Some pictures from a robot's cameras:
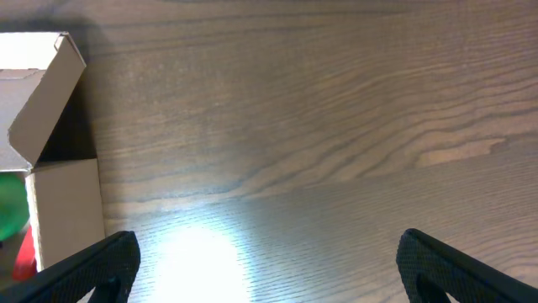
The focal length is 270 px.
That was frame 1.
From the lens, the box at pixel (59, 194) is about 25.6 cm away.
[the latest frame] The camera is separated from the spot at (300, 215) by 34.5 cm.
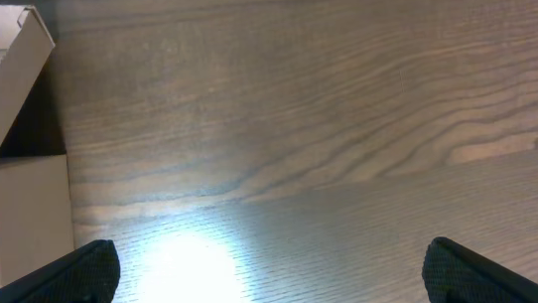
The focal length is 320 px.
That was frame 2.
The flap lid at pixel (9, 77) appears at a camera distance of 24.3 cm.
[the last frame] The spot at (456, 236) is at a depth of 35.9 cm.
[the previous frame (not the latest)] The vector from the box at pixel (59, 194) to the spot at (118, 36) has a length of 18.5 cm.
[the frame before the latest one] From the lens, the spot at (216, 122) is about 32.8 cm away.
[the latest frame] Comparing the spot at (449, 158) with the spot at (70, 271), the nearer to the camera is the spot at (70, 271).
